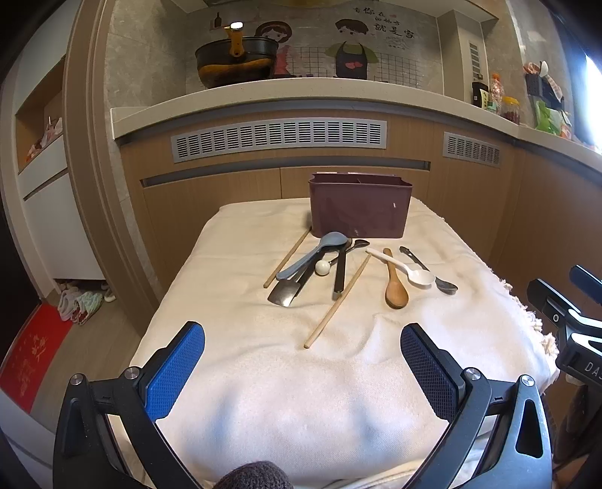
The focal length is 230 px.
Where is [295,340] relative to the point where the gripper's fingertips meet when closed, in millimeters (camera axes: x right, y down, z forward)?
(-7, 55, 102)

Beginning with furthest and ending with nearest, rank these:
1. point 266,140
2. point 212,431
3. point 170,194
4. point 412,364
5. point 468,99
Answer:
point 468,99, point 170,194, point 266,140, point 212,431, point 412,364

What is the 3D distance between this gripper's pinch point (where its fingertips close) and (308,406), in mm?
104

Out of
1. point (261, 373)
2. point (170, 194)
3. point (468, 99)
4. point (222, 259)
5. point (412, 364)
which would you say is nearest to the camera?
point (412, 364)

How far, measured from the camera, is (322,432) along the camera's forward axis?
0.147 meters

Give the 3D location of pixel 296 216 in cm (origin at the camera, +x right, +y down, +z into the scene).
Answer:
(-1.3, -8.4, 50.7)

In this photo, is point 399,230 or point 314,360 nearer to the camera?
point 314,360

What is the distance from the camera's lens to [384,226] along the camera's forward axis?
15.80 inches

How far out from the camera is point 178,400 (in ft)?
0.538

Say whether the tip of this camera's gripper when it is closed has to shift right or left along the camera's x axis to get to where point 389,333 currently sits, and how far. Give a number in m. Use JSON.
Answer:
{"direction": "right", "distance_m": 0.097}

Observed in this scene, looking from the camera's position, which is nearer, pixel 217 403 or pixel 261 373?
pixel 217 403

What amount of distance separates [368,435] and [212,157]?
64.8 centimetres

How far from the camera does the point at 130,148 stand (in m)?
0.502

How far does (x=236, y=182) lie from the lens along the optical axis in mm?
589

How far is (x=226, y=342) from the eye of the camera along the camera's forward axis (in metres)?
0.230

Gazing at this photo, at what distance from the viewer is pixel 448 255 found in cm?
34.4

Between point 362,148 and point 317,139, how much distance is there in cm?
12.2

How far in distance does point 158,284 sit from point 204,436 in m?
0.768

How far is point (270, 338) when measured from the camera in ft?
0.773

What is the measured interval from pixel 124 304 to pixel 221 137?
674mm

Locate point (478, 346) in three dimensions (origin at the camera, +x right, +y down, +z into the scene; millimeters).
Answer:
(202, 106, 194)

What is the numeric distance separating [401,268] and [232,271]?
25.8 centimetres

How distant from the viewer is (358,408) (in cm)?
16.3

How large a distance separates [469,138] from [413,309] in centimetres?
62.9

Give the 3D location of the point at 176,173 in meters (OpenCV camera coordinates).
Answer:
(-0.361, -0.234, 0.567)

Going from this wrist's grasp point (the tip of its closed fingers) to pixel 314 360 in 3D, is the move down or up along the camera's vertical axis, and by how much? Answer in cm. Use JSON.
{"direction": "down", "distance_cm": 6.8}

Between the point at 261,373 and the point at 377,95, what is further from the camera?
the point at 377,95
